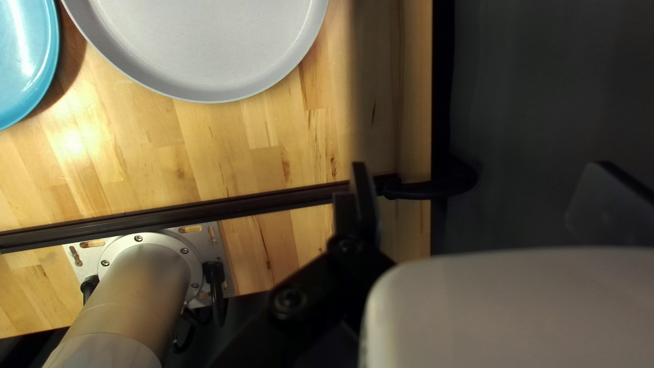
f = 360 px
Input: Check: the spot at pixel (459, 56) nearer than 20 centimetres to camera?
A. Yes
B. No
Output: B. No
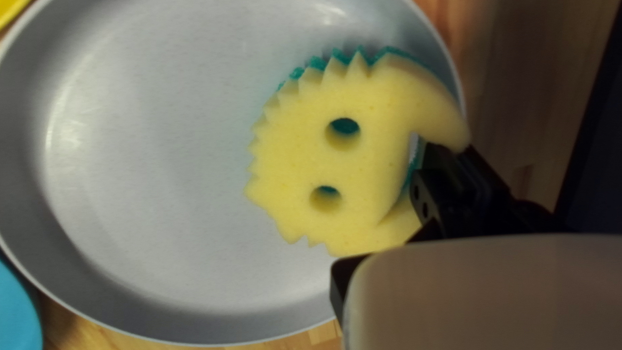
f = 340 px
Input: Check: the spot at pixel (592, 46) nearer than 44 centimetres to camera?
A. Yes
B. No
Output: A. Yes
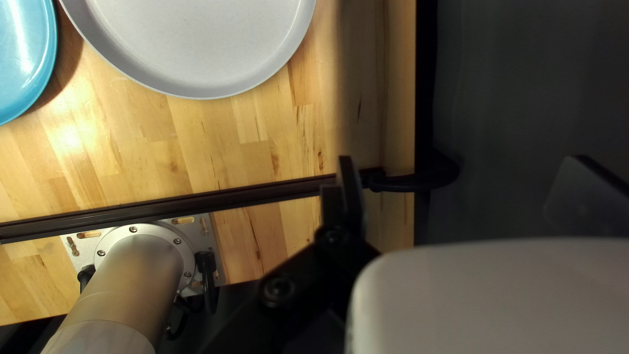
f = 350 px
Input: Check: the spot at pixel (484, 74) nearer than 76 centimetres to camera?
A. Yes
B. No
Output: A. Yes
